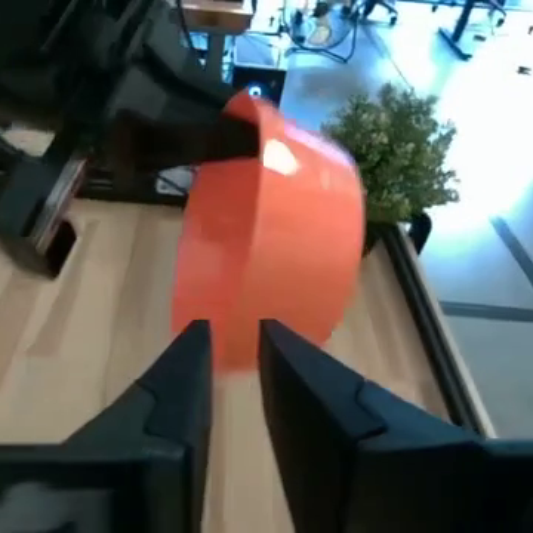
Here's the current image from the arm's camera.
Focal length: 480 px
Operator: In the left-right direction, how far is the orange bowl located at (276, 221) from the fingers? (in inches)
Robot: right: 0.7
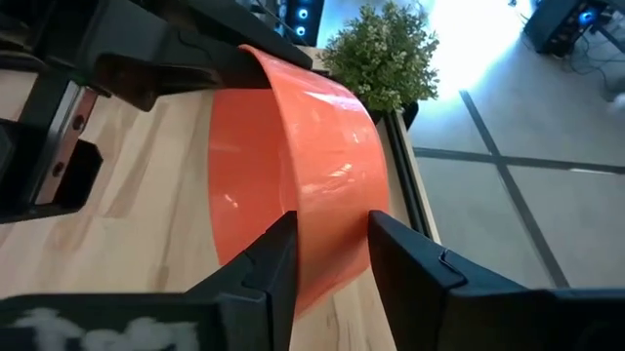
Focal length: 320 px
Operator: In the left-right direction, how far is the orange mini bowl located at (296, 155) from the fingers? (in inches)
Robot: left: 0.6
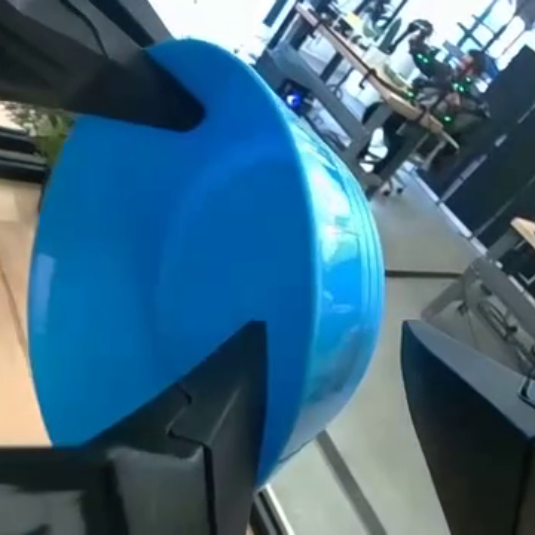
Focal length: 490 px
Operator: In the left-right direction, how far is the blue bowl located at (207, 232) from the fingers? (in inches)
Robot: left: 1.6
